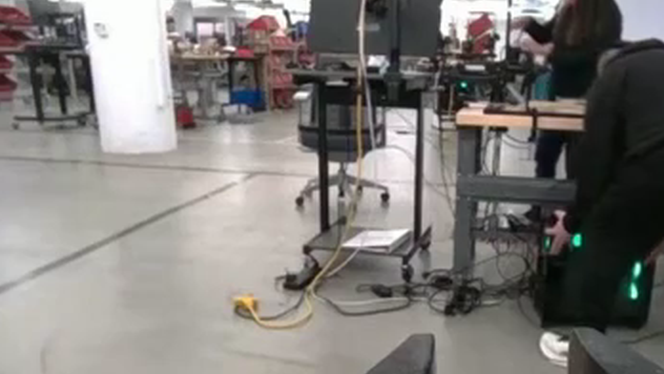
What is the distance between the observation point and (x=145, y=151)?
5742 millimetres

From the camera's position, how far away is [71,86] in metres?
6.589

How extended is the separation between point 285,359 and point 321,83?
4.435 feet

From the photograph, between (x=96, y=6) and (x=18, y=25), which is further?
(x=18, y=25)

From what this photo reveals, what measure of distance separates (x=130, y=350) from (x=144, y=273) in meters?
0.800

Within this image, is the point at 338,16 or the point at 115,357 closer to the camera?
the point at 115,357

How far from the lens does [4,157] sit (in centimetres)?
553.9

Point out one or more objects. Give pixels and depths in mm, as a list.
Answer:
- workbench (516,119): 2591 mm

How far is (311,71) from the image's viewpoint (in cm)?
298.0

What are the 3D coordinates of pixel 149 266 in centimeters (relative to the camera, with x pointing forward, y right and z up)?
(332.9, -90.8, -41.3)

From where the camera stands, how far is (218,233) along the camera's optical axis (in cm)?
381.9

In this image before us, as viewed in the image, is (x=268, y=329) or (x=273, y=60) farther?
(x=273, y=60)

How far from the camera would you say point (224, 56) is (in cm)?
618.9

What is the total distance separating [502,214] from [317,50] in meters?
1.197

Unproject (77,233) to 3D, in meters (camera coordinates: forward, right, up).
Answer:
(3.742, -1.398, -0.276)

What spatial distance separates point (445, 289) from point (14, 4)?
16.075 feet

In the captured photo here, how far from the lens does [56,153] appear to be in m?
5.666

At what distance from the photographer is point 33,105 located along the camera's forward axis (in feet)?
21.743
